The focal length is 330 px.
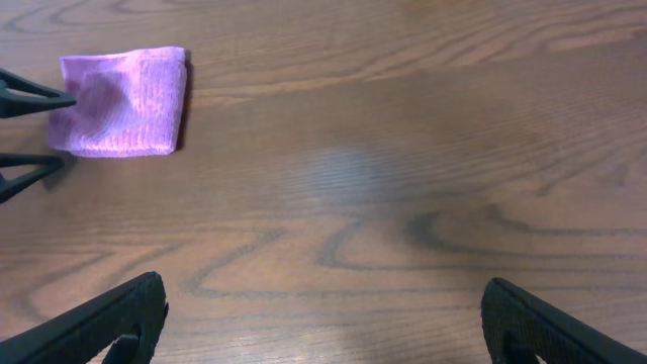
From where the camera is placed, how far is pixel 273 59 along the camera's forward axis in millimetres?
446

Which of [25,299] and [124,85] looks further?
[124,85]

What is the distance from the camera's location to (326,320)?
11.87 inches

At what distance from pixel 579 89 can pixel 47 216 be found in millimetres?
637

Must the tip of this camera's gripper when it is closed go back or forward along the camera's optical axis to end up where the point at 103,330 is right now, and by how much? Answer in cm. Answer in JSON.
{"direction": "back", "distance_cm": 2.5}

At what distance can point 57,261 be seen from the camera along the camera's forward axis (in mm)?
362

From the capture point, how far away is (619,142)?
1.098 feet

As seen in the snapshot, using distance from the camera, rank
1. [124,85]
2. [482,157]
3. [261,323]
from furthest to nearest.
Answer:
[124,85]
[482,157]
[261,323]

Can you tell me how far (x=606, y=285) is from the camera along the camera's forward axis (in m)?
0.283

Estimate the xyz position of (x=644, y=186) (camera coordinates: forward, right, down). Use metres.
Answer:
(0.313, 0.312, 0.006)

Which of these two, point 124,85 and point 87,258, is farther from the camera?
point 124,85

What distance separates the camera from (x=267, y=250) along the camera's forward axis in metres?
0.336

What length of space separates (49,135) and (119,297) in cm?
43.0

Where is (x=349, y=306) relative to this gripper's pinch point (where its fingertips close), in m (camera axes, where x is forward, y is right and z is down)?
(0.209, 0.027, 0.082)

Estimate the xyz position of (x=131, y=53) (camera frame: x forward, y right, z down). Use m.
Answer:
(0.452, -0.262, -0.177)

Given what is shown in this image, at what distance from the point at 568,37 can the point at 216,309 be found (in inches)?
20.07

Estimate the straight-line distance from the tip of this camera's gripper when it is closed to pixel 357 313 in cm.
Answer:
22.6

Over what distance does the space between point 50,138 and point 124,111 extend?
8.8cm

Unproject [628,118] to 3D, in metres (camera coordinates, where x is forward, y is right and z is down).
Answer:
(0.343, 0.325, -0.065)

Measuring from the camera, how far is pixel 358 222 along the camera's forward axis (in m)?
0.335

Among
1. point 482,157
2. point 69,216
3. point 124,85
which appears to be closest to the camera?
point 482,157

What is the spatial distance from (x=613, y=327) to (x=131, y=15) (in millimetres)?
722

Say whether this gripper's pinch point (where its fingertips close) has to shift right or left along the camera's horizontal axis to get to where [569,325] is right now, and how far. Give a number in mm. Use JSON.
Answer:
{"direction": "right", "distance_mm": 51}

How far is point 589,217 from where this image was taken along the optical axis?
30.8 centimetres

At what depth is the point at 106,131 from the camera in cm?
39.4

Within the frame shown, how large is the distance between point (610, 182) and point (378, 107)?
0.799ft
